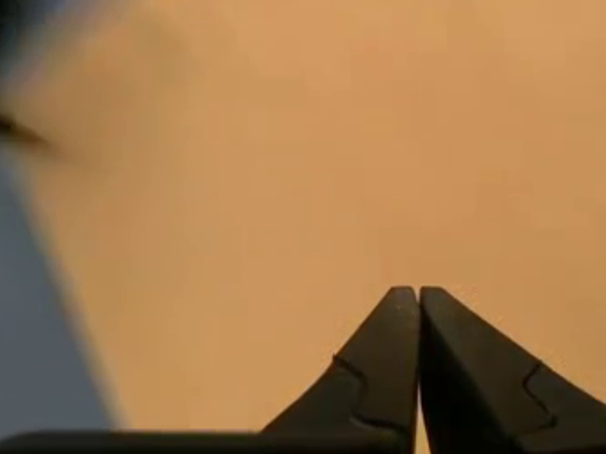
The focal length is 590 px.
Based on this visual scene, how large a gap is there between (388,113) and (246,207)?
93 millimetres

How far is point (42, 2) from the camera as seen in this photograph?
1.540 ft

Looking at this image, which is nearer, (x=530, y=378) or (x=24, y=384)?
(x=530, y=378)

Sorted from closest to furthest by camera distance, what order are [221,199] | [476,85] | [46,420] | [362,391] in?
1. [362,391]
2. [476,85]
3. [221,199]
4. [46,420]

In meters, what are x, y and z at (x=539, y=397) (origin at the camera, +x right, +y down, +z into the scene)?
(0.026, 0.019, 0.063)

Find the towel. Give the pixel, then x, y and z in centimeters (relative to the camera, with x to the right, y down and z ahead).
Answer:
(511, 114), at (8.5, -4.6, 22.9)

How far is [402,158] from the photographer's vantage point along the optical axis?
0.258 m

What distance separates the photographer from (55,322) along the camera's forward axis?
412mm

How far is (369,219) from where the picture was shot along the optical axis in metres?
0.265

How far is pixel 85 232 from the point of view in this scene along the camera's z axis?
1.312 feet

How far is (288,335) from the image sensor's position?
287 millimetres

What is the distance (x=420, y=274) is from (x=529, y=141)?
7.1 centimetres

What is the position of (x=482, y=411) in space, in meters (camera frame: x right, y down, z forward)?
(0.020, 0.021, 0.065)

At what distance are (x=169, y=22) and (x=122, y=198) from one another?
11.3 cm

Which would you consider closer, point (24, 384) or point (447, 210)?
point (447, 210)

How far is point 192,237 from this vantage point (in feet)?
1.105

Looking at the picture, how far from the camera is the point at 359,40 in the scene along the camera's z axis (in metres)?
0.279

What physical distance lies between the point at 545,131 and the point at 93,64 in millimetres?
318
